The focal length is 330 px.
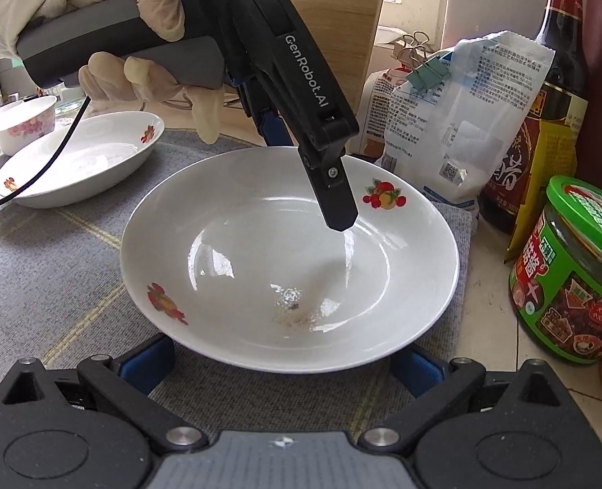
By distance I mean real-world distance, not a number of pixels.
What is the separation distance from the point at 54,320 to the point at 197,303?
0.292 ft

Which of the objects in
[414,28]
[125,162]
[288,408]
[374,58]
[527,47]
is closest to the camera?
[288,408]

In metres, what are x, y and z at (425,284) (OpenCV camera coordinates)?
(0.057, 0.018, 0.145)

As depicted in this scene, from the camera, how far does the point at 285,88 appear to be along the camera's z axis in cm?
12.7

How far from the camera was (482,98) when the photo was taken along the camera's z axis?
0.200 m

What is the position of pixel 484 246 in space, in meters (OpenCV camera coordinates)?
(0.138, 0.000, 0.229)

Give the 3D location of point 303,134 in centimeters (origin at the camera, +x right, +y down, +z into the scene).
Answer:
(0.2, -4.9, 14.6)

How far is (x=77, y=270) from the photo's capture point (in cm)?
18.1

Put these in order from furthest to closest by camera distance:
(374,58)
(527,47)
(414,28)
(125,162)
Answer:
(414,28) → (374,58) → (125,162) → (527,47)

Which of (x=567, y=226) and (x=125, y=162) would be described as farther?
(x=125, y=162)

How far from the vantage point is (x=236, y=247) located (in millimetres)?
197

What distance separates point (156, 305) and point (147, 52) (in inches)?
5.29

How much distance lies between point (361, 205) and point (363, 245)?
3.7 centimetres

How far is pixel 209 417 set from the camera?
0.124 meters

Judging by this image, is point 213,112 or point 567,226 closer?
point 567,226

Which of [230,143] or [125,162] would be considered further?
[230,143]

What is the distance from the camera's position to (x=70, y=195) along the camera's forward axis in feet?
0.698

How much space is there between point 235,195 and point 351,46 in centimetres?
16.5

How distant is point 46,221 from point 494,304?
1.103ft

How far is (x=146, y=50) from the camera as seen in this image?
147 millimetres

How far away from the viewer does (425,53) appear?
26.6 cm

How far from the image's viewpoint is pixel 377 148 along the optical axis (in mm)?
309

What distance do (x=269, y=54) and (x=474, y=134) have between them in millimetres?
163
